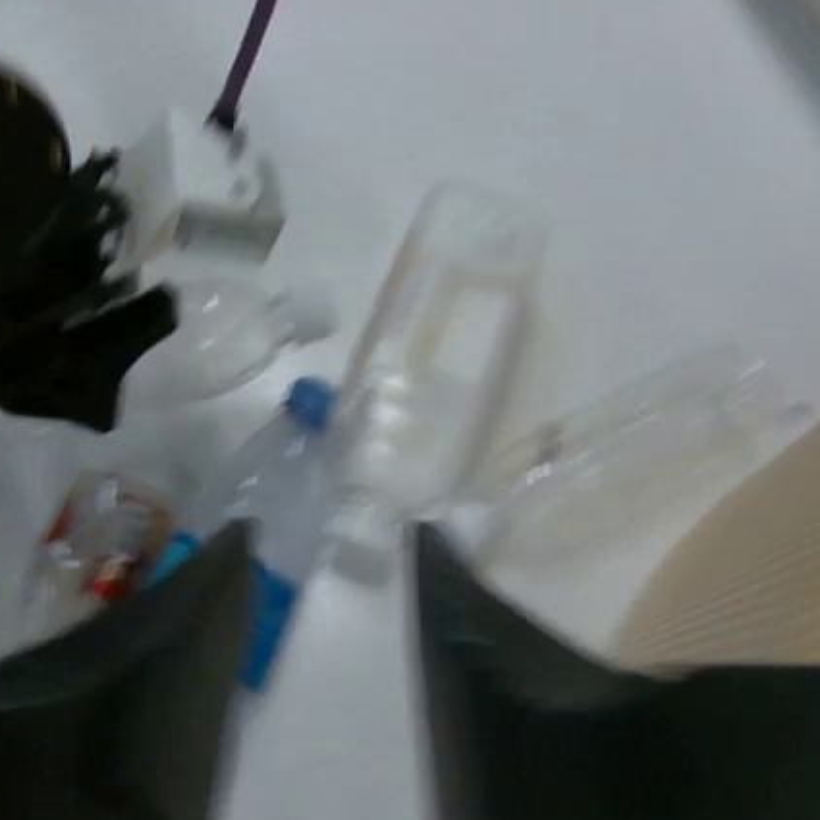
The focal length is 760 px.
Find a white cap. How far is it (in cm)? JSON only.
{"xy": [309, 309], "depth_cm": 50.1}
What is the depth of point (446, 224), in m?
0.527
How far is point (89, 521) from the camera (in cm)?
39.9
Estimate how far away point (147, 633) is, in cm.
8.8
